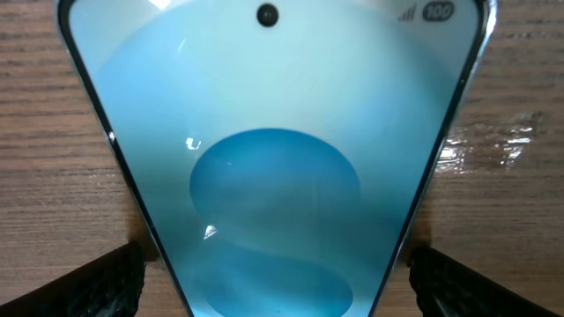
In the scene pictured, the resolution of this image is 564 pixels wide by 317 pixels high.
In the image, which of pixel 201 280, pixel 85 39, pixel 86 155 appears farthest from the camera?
pixel 201 280

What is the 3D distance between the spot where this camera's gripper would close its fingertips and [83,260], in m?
0.071

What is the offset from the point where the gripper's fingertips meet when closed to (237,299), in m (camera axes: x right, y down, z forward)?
(-0.015, 0.017, 0.007)

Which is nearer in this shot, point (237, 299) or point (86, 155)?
point (86, 155)

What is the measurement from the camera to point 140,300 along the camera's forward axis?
0.390ft

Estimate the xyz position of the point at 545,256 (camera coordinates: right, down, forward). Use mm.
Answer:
(93, 34, 100)

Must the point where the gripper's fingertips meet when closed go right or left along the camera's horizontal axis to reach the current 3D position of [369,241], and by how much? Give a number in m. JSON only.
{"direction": "right", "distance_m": 0.027}

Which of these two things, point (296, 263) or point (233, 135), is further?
point (296, 263)

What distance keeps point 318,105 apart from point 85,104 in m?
0.053

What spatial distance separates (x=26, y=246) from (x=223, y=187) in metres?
0.079

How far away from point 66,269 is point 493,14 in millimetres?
147

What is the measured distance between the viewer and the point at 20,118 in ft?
0.220

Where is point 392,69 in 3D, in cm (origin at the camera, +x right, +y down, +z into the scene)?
(2.1, -1.7, 5.4)

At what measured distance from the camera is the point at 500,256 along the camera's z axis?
100 millimetres

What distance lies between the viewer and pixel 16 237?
9.4 cm

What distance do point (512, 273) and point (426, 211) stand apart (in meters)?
0.054

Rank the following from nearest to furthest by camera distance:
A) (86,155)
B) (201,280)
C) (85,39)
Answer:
(85,39), (86,155), (201,280)

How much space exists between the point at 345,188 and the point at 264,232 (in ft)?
0.087

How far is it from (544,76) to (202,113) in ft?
0.242

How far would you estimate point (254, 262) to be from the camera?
0.294ft

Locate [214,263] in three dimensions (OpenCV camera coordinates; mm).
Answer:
(-22, 33, 91)

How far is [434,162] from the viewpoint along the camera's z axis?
0.071 metres

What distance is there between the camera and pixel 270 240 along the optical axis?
0.274 ft

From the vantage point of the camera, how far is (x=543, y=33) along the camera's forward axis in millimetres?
56

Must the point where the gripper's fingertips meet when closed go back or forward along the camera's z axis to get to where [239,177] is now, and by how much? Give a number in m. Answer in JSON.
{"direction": "back", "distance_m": 0.025}

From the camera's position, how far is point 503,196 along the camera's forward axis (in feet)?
0.271

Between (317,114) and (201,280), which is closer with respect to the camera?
(317,114)
